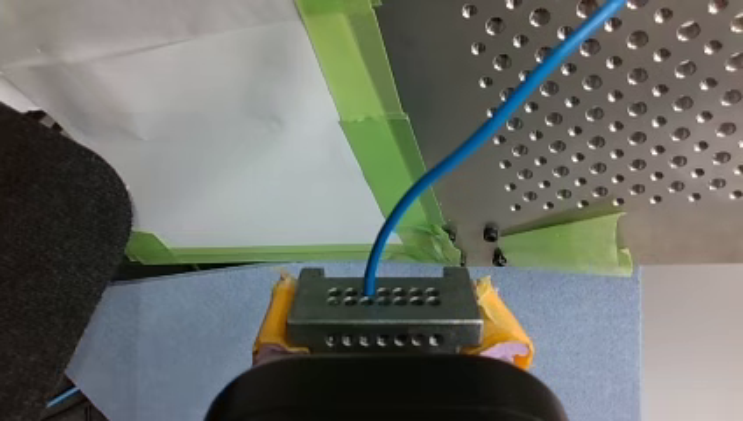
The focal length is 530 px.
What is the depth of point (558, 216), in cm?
34.6
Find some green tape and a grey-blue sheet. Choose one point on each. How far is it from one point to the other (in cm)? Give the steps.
Green tape: at (572, 248), depth: about 35.0 cm
Grey-blue sheet: at (165, 344), depth: about 58.4 cm
Gap across the image: about 37.9 cm
Depth gap = 58.4 - 35.0 = 23.4 cm
Distance = sqrt(gap across the image^2 + depth gap^2) = sqrt(37.9^2 + 23.4^2) = 44.5 cm
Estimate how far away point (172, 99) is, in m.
0.350
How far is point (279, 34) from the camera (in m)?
0.283
